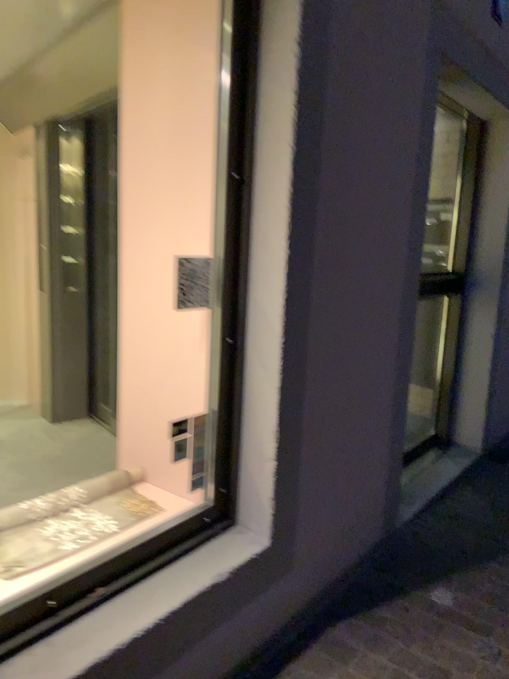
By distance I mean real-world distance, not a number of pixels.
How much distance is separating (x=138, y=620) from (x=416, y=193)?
1783 mm

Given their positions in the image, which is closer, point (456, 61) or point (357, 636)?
point (357, 636)

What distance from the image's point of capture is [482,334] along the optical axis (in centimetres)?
354

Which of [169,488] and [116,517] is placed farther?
[169,488]

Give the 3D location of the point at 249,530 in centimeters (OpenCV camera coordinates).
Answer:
(-1, 63, 178)

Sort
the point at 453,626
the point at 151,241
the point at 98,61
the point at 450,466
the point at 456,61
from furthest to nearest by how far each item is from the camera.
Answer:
1. the point at 98,61
2. the point at 450,466
3. the point at 456,61
4. the point at 453,626
5. the point at 151,241

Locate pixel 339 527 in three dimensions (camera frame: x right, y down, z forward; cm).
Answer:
(32, 72, 208)

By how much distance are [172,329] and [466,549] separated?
5.47 ft

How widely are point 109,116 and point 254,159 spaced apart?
3234mm

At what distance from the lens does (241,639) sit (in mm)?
1655

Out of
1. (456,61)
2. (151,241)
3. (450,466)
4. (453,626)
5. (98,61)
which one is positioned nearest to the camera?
(151,241)

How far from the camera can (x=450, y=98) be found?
3107mm

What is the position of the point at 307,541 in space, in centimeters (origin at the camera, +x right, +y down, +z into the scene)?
(18, 71, 191)

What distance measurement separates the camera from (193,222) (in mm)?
1766

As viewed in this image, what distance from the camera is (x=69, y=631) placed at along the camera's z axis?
128 cm

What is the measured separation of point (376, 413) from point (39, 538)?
127cm

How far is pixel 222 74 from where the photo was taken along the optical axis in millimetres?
1597

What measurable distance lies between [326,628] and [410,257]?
1.41m

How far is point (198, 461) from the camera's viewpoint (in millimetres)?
1871

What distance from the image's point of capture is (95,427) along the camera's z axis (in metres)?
3.96

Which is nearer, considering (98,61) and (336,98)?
(336,98)

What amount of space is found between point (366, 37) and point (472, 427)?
8.66ft

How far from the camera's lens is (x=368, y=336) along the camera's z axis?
2070 mm
